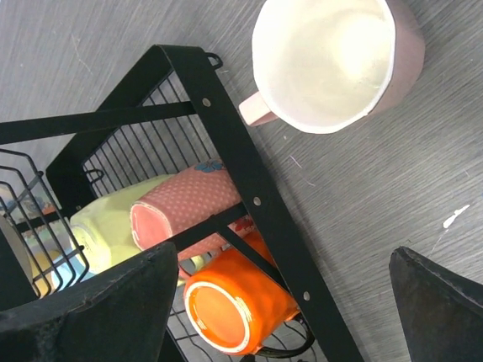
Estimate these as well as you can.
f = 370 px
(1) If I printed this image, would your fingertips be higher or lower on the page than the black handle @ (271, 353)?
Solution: Higher
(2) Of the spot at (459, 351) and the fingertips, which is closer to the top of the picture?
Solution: The fingertips
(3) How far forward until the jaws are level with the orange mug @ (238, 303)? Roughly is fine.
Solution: 4 centimetres
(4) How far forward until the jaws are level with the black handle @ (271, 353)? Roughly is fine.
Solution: 5 centimetres
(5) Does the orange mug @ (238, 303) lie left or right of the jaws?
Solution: Left
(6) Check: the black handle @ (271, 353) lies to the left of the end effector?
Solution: Yes
